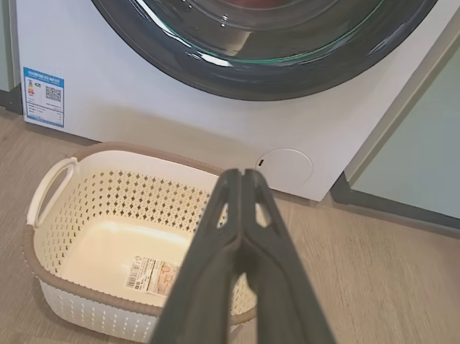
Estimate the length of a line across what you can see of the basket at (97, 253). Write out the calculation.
Actual span ≈ 24.0 cm
Edge pixels: (69, 321), (141, 148)
Span in the image = sqrt((141 - 69)^2 + (321 - 148)^2) = 187 px
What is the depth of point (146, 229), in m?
0.61
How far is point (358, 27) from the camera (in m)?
0.49
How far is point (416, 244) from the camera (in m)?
0.82
